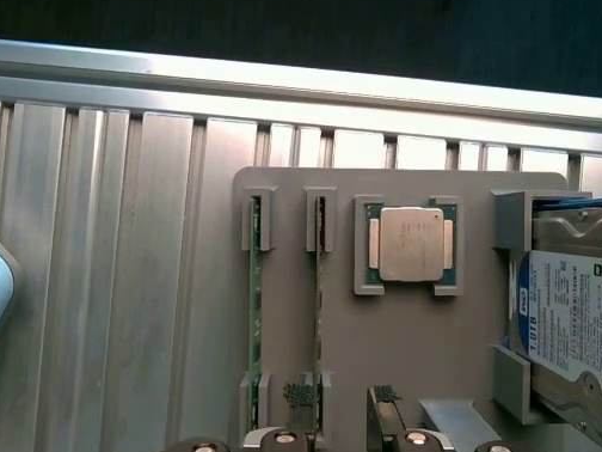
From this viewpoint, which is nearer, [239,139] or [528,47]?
[239,139]

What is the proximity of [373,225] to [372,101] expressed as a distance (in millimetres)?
82

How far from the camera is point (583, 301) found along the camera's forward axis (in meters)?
0.204

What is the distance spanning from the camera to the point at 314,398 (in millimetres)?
269

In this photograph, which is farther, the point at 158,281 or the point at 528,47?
the point at 528,47

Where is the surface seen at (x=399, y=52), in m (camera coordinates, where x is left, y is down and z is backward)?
(-0.245, -0.433, -1.151)

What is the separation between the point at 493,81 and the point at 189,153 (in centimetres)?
106.8

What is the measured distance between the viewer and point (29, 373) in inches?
11.63

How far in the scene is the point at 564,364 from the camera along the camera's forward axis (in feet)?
0.719

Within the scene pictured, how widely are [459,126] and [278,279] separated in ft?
0.491

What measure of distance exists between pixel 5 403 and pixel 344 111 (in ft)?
0.910

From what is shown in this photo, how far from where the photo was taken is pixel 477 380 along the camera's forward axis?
28.7 cm

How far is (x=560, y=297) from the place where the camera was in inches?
8.77

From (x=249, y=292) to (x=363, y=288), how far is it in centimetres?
7.0

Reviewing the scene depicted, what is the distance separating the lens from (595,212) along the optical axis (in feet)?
0.654

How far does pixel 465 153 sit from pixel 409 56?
0.949 meters

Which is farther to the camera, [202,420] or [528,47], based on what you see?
[528,47]

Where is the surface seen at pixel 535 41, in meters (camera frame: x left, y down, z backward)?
(-0.597, -0.470, -1.157)

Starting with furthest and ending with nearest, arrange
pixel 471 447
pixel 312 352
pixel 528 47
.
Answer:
1. pixel 528 47
2. pixel 312 352
3. pixel 471 447

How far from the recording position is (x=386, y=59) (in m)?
1.150

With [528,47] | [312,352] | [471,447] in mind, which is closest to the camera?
[471,447]

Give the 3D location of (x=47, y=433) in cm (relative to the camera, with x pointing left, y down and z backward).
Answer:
(15.6, 12.8, -29.6)

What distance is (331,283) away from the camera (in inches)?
11.24
